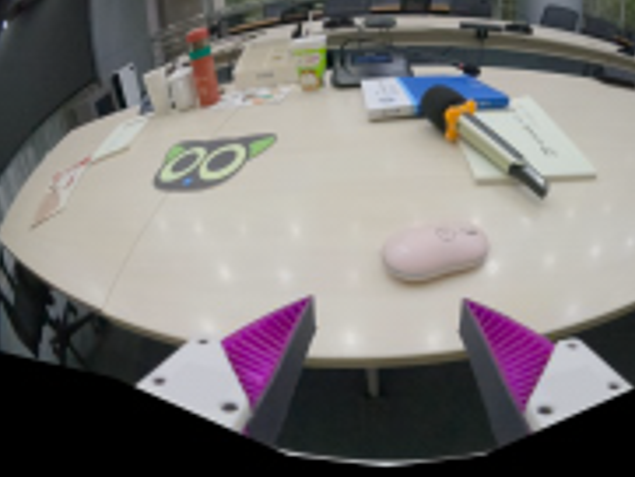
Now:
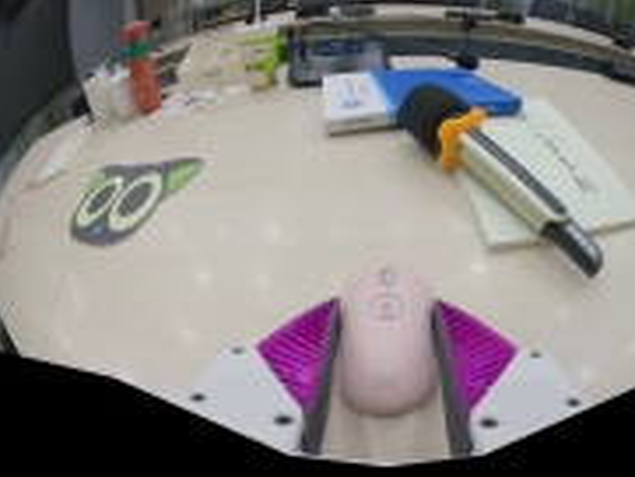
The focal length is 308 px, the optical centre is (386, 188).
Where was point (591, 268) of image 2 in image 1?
[539, 191]
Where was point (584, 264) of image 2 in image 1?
[535, 190]
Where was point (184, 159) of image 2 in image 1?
[261, 134]
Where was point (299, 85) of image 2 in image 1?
[341, 87]
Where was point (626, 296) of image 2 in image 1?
[573, 217]
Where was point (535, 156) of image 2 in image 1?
[514, 134]
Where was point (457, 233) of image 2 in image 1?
[456, 175]
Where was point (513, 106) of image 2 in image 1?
[503, 102]
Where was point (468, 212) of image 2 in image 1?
[464, 165]
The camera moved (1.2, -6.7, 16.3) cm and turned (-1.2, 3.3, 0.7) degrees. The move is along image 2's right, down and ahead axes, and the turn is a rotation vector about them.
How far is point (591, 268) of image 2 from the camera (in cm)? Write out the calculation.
In image 1: (539, 191)
Lens distortion: too large to triangulate
Estimated depth ≈ 19.2 cm
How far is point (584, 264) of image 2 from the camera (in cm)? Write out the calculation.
In image 1: (535, 190)
Lens distortion: too large to triangulate
Estimated depth ≈ 19.7 cm
